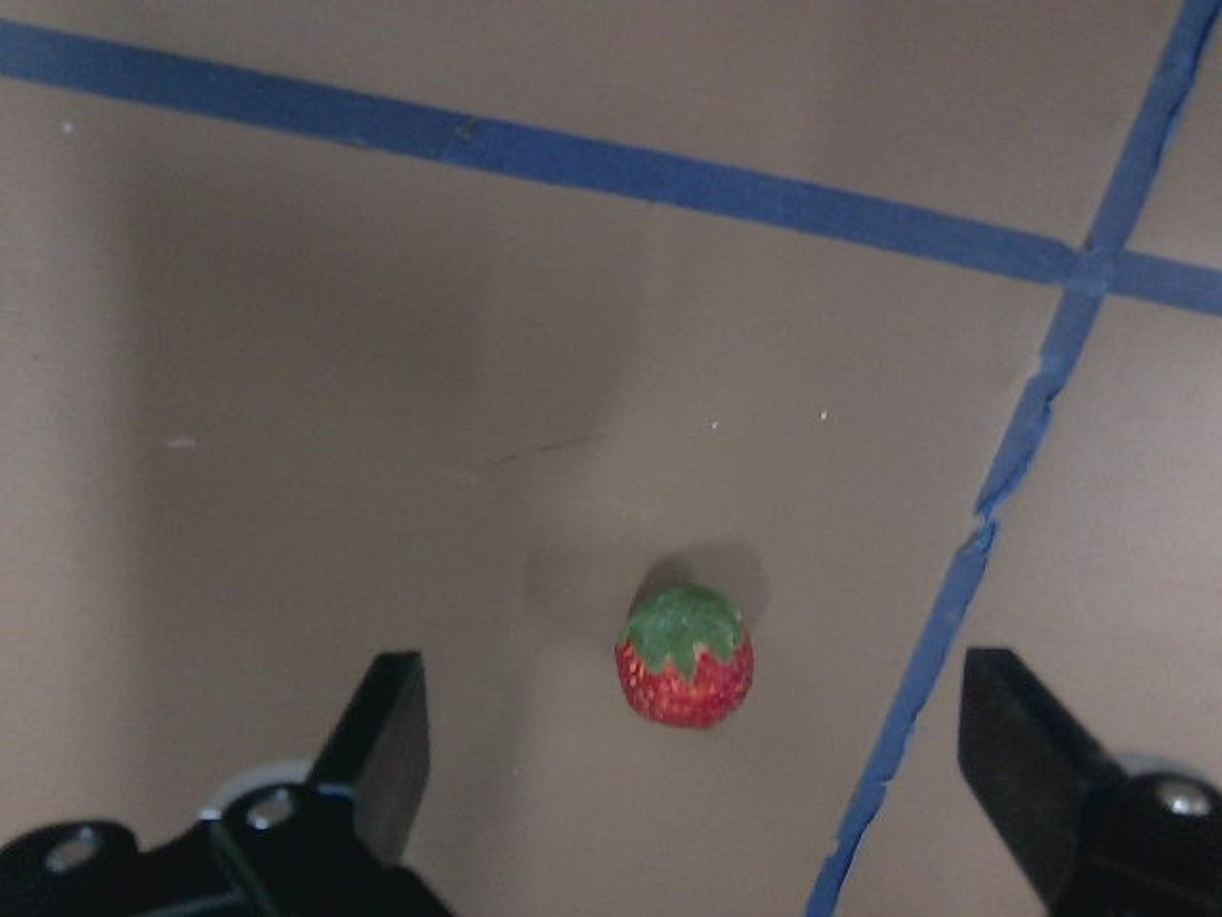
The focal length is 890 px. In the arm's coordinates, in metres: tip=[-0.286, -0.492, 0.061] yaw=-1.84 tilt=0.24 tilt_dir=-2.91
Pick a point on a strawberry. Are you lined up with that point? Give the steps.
Strawberry: at (684, 658)
Where the gripper would land: (651, 522)
Gap right in the picture ≈ 0.004 m
Gap up in the picture ≈ -0.020 m
Picture right, in the arm's axes = (cos(yaw), sin(yaw)) = (cos(-1.84), sin(-1.84)) = (-0.266, -0.964)
Picture up, in the arm's axes = (-sin(yaw), cos(yaw)) = (0.964, -0.266)
Move = gap right * picture right + gap up * picture up = 0.004 * (-0.266, -0.964) + (-0.020) * (0.964, -0.266) = (-0.020, 0.001) m
Goal = tip + move = (-0.286, -0.492) + (-0.020, 0.001) = (-0.306, -0.491) m
Distance to move = sqrt((-0.020)^2 + 0.001^2) = 0.02002 m
Lined up (within 0.02 m)? 0.02002 >= 0.02, so no
